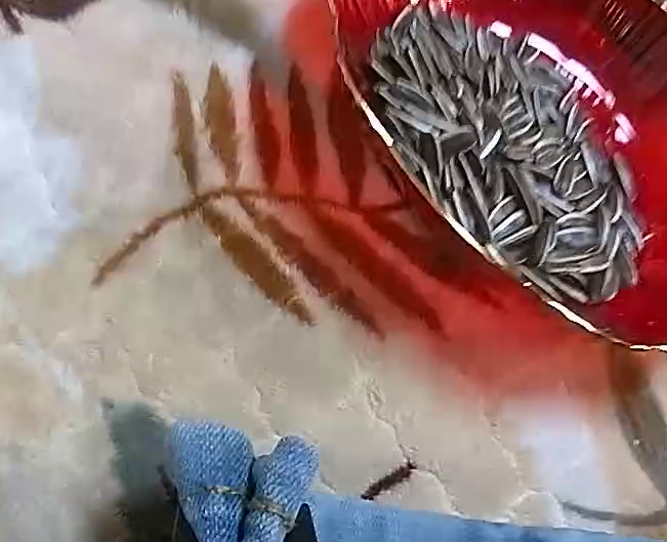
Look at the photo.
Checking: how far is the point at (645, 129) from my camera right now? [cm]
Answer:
The distance between the camera and the point at (645, 129) comes out to 27.1 centimetres.
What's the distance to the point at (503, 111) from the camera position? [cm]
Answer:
The depth at the point at (503, 111) is 24.6 centimetres.
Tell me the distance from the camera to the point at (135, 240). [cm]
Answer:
From the lens, the point at (135, 240) is about 18.4 centimetres away.
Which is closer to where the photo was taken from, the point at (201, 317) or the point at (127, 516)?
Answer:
Of the point at (201, 317) and the point at (127, 516), the lower depth value goes to the point at (127, 516).
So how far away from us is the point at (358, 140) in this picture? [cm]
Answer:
From the lens, the point at (358, 140) is about 22.0 centimetres away.
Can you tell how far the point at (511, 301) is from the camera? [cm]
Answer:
The point at (511, 301) appears at a camera distance of 20.9 centimetres.
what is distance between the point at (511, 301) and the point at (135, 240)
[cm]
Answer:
distance from the point at (511, 301) to the point at (135, 240) is roughly 12.4 centimetres
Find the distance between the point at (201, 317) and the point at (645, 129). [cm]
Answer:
Going straight from the point at (201, 317) to the point at (645, 129) covers 22.6 centimetres.
